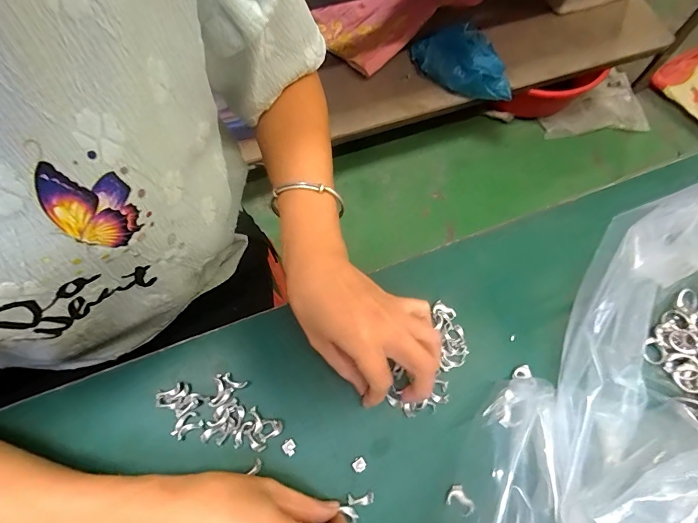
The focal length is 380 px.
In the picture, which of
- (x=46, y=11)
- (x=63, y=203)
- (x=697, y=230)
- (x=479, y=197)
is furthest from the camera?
(x=479, y=197)

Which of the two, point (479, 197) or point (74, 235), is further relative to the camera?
point (479, 197)

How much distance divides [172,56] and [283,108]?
127 millimetres

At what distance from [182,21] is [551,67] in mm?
1172

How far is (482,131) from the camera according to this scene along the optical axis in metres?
1.259

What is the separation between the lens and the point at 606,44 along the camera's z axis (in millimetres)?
1100

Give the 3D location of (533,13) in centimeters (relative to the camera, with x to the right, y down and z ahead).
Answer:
(55.6, -74.8, 114.6)

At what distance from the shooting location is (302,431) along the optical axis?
11.37 inches

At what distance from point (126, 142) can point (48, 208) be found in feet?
0.151

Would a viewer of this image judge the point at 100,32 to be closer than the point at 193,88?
Yes

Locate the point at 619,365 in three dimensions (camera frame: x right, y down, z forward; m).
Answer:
(0.187, 0.072, 0.262)

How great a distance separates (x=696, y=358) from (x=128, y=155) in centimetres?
42.0

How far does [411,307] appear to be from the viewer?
0.931 feet

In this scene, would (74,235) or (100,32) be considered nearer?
(100,32)

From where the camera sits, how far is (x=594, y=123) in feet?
4.070

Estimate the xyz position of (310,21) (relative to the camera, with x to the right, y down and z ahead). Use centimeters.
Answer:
(-3.3, -20.4, 32.2)

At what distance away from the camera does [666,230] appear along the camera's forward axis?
218mm

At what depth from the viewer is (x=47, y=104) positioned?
0.160 metres

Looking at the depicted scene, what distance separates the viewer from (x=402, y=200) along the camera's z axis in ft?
3.833

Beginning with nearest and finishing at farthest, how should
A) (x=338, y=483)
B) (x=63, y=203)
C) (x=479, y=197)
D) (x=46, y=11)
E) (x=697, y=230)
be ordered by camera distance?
1. (x=46, y=11)
2. (x=63, y=203)
3. (x=697, y=230)
4. (x=338, y=483)
5. (x=479, y=197)

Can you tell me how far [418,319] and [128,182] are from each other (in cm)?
19.8

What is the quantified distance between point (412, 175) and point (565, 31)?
22.39 inches

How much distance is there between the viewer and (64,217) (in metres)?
0.181
